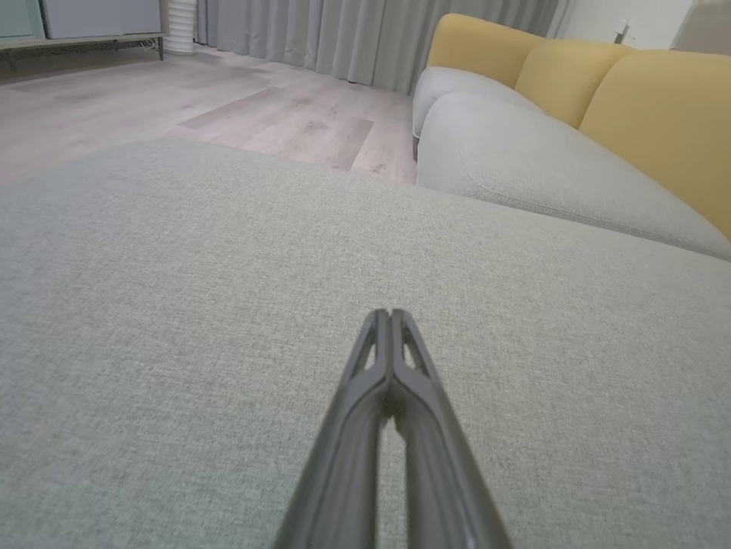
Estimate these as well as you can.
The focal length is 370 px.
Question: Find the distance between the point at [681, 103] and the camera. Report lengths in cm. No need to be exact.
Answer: approx. 94 cm

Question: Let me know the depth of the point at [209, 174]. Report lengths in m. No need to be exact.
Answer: approx. 0.34 m

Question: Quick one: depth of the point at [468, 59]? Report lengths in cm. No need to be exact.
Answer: approx. 243 cm

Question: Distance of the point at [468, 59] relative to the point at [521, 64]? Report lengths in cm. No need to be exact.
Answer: approx. 34 cm

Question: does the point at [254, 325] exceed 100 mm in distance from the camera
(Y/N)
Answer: Y

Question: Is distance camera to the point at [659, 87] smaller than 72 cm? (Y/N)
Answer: N

